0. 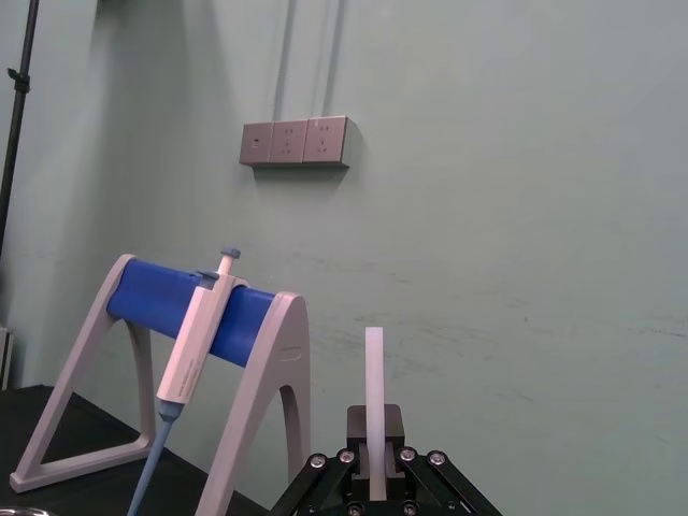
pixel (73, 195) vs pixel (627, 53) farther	pixel (73, 195)
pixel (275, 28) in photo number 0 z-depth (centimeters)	92
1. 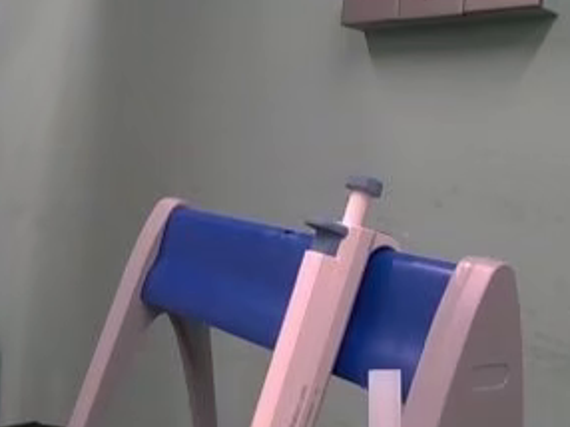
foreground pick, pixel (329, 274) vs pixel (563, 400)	pixel (329, 274)
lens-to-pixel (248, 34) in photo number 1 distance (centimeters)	109
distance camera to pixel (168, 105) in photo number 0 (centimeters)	110
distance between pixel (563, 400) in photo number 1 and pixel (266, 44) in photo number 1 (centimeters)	60
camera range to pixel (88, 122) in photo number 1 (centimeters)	141
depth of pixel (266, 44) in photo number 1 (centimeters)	106
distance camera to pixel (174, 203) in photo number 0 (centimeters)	105
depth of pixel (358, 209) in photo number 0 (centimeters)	78
